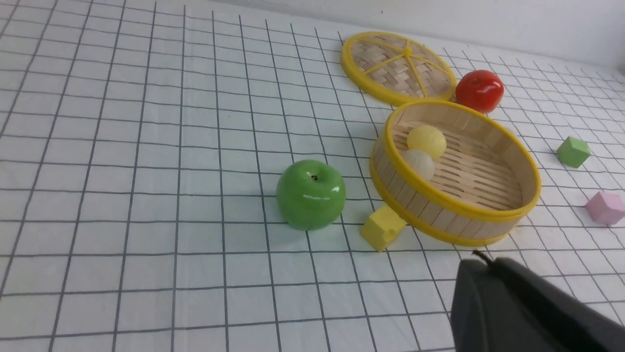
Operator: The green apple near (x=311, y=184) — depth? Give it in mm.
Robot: 476 mm
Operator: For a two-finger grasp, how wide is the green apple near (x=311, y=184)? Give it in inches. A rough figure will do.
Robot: 3 in
